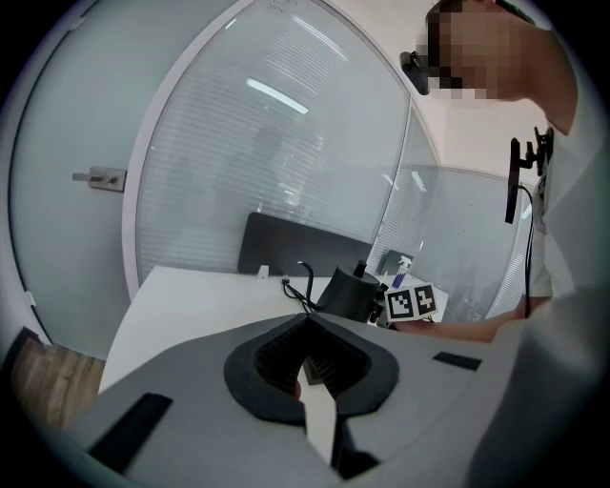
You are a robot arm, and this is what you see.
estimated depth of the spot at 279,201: 21.9 inches.
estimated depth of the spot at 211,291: 15.5 inches.
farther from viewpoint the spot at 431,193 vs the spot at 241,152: The spot at 431,193.
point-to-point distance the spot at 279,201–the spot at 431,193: 76.4 inches.
